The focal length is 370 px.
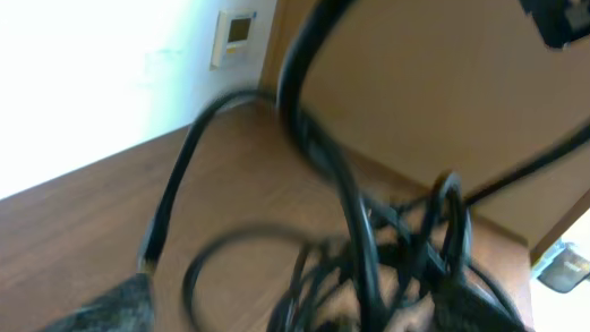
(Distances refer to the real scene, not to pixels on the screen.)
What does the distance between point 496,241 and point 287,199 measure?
1.614ft

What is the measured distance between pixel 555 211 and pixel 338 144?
53.6 centimetres

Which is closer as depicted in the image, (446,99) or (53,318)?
(53,318)

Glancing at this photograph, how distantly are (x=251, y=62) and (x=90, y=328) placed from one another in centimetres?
95.6

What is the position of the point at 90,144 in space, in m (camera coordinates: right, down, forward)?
(-0.356, -0.037, 0.640)

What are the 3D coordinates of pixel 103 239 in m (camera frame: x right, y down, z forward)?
(-0.279, 0.108, 0.537)

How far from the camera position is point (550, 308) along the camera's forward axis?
6.728 feet

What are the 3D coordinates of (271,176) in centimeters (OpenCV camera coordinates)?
(-5.0, 2.2, 79.0)

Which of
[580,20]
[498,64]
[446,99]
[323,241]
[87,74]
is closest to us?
[580,20]

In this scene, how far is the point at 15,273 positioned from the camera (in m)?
0.458

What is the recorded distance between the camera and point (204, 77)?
83.2cm

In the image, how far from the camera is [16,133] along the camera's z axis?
1.695 feet

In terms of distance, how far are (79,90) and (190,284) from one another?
1.137 feet

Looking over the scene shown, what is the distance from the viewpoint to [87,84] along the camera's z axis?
58.0 cm

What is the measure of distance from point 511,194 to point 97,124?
0.890 meters

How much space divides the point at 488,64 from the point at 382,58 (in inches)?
9.25

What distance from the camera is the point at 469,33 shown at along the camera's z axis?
30.51 inches

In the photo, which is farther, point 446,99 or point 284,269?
point 446,99

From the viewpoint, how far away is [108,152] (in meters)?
0.686

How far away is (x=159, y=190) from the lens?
654mm

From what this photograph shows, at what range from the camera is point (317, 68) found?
97.9 cm

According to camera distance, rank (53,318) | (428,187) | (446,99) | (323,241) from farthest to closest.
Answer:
(428,187) → (446,99) → (323,241) → (53,318)
